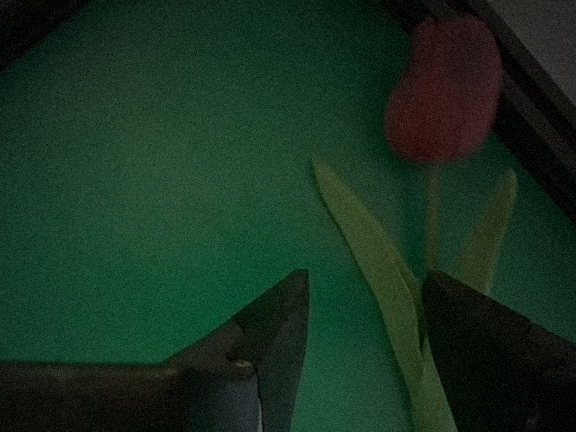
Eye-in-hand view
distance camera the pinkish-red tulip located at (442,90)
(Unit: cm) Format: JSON {"answer_cm": 11.6}
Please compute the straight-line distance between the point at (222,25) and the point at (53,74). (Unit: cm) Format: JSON {"answer_cm": 5.6}
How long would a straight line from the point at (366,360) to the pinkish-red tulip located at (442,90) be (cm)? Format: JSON {"answer_cm": 9.5}
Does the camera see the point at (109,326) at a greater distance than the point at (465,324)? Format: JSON {"answer": true}
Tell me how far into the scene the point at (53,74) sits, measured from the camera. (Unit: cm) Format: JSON {"answer_cm": 13.0}
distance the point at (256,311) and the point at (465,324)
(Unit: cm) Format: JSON {"answer_cm": 4.0}
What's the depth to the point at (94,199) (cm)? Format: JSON {"answer_cm": 13.0}
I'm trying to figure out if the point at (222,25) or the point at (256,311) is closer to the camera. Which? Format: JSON {"answer": "point at (256,311)"}
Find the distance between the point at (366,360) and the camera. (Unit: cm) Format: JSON {"answer_cm": 13.7}
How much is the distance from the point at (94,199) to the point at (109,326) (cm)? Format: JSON {"answer_cm": 4.1}
